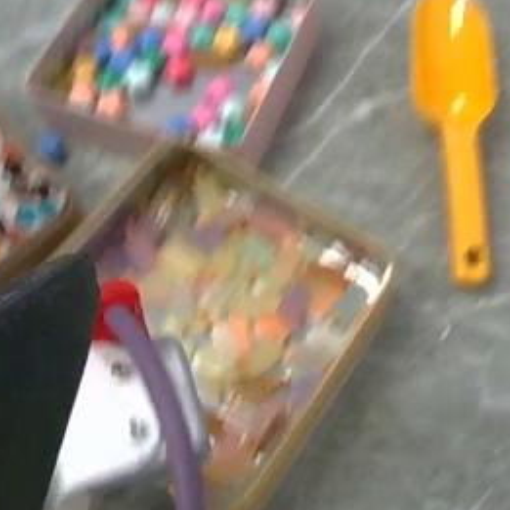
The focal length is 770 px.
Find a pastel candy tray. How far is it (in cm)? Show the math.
Position in the image: (186, 45)
Opposite edges: (63, 26), (296, 85)
Size in pixels = sqrt((296 - 63)**2 + (85 - 26)**2) = 240 px
Real size ~ 18.6 cm
Distance from the camera = focal length * real size / size in pixels = 770 * 18.6 / 240 = 59.7 cm
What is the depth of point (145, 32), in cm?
61.3
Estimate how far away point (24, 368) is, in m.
0.118
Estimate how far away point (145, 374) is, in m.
0.240
